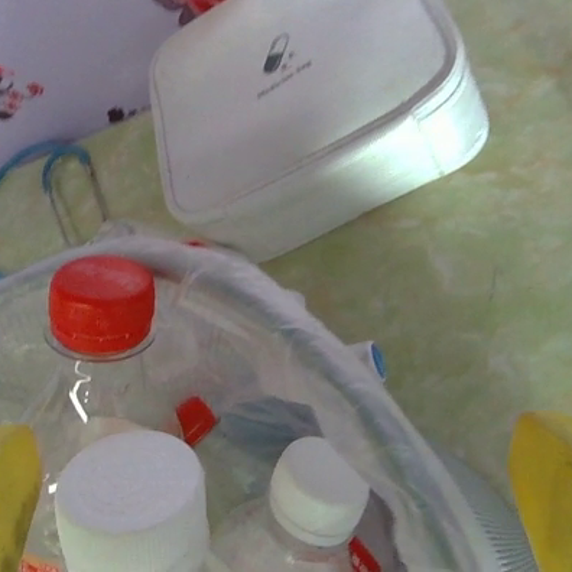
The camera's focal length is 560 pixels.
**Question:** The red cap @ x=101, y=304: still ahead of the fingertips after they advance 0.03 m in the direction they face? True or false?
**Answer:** true

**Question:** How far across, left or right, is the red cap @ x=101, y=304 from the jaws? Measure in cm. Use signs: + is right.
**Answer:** -4.7

